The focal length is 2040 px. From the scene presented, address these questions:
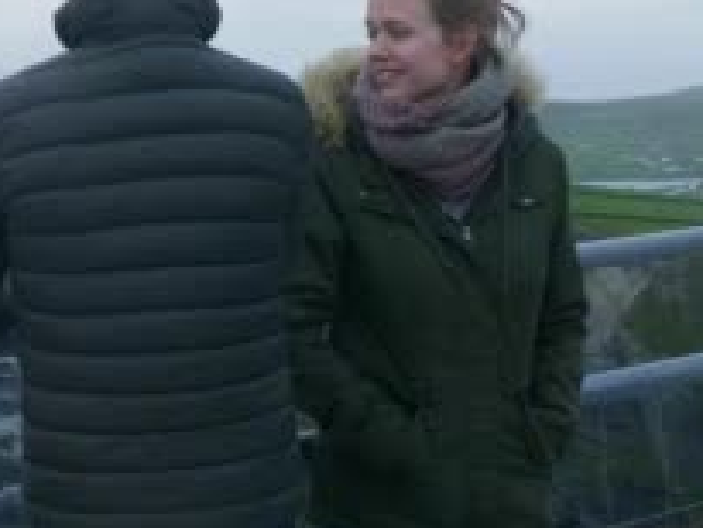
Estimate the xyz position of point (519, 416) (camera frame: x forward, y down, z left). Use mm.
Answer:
(3246, 237, -259)

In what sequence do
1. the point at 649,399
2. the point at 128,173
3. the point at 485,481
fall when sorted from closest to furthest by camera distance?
the point at 128,173, the point at 485,481, the point at 649,399

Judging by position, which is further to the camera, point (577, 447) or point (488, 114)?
point (577, 447)

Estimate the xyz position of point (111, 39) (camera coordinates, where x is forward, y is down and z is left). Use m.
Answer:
(2.75, -0.31, 0.32)

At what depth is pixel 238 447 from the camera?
9.34ft

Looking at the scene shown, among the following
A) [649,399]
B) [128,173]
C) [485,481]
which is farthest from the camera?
[649,399]

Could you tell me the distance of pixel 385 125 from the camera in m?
3.10

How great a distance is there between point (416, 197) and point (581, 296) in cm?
37

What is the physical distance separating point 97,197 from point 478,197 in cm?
74

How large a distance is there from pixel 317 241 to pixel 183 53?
0.41 metres

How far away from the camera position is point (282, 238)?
2.89 meters

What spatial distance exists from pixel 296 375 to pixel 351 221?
0.81 feet

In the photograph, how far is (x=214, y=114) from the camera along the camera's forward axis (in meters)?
2.77

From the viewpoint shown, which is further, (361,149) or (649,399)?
(649,399)

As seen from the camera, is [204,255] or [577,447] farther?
[577,447]

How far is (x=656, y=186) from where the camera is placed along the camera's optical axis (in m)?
46.6

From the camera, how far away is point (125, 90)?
107 inches

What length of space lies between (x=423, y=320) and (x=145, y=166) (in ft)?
2.03

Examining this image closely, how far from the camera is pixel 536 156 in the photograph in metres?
3.29

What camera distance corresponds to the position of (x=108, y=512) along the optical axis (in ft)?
9.14

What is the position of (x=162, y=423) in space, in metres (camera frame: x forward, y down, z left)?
(2.78, 0.22, 0.26)

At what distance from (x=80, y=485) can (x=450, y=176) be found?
2.53ft

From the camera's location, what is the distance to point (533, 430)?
326cm
